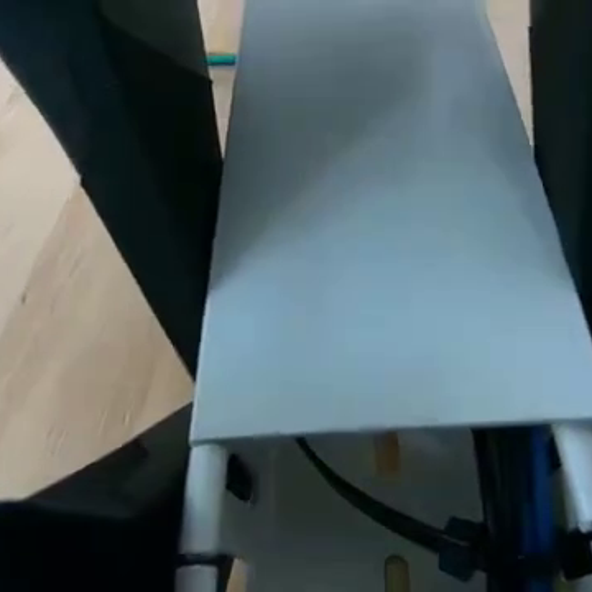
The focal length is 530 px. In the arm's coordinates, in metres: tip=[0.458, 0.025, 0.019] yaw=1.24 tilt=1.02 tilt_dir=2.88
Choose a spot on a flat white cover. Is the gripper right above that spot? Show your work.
Flat white cover: at (380, 247)
Where the gripper would land: (385, 394)
Gap right in the image ≈ 0.001 m
Gap up in the image ≈ 0.003 m
Image right, in the arm's axes = (cos(yaw), sin(yaw)) = (cos(1.24), sin(1.24)) = (0.325, 0.946)
Image up, in the arm's axes = (-sin(yaw), cos(yaw)) = (-0.946, 0.325)
Move = gap right * image right + gap up * image up = 0.001 * (0.325, 0.946) + 0.003 * (-0.946, 0.325) = (-0.003, 0.002) m
New position = tip + move = (0.458, 0.025) + (-0.003, 0.002) = (0.455, 0.027) m
Distance to move = sqrt((-0.003)^2 + 0.002^2) = 0.004 m
Lined up (within 0.02 m)? 0.004 < 0.02, so yes
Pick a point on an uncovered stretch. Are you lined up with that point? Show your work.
Uncovered stretch: at (513, 492)
Where the gripper would land: (385, 394)
Gap right in the image ≈ 0.018 m
Gap up in the image ≈ -0.025 m
Image right, in the arm's axes = (cos(yaw), sin(yaw)) = (cos(1.24), sin(1.24)) = (0.325, 0.946)
Image up, in the arm's axes = (-sin(yaw), cos(yaw)) = (-0.946, 0.325)
Move = gap right * image right + gap up * image up = 0.018 * (0.325, 0.946) + (-0.025) * (-0.946, 0.325) = (0.030, 0.009) m
New position = tip + move = (0.458, 0.025) + (0.030, 0.009) = (0.488, 0.034) m
Distance to move = sqrt(0.030^2 + 0.009^2) = 0.031 m
Lined up (within 0.02 m)? 0.031 >= 0.02, so no
